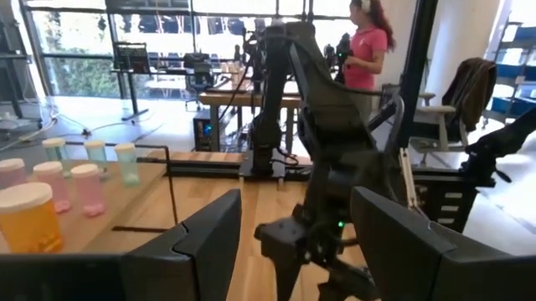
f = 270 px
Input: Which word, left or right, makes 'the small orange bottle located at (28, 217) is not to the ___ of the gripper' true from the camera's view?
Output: right
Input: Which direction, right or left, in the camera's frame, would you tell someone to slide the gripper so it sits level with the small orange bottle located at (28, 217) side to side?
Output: left
